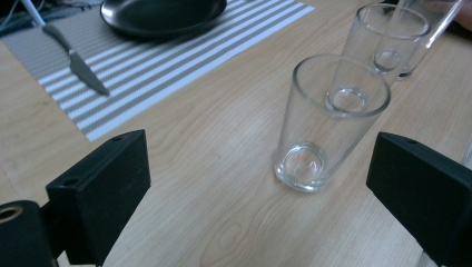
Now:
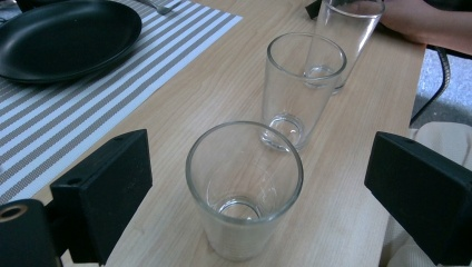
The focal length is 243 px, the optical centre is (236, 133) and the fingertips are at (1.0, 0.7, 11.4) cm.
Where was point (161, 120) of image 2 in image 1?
[238, 79]
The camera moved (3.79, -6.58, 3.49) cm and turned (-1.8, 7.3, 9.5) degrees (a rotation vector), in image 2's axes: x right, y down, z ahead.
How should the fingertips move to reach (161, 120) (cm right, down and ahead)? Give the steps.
Same point in image 1: (238, 79)
Lens distortion: small
Without the rotation = (238, 79) rotated by (1.8, -7.3, -9.5) degrees = (197, 73)
Shift in y = 73 - 120 = -47 px
Pixels from centre = 73 - 133 = -60 px
Depth = (focal length * move down - pixels from centre * move ahead) / shift = (243 * (-6.58) - (-60) * 3.49) / (-47) = (-1598.94 - (-209.4)) / (-47) = -1389.54 / (-47) = 29.6 cm
Right of the camera = (x - centre x) * depth / focal length = (161 - 236) * 29.6 / 243 = -9.1 cm
Down from the camera = (y - centre y) * depth / focal length = (120 - 133) * 29.6 / 243 = -1.6 cm
From the fingertips = (right, down, depth) - fingertips = (-9.1, -1.6, 29.6) - (1.0, 0.7, 11.4) = (-10.1, -2.3, 18.2) cm
Between the fingers? no
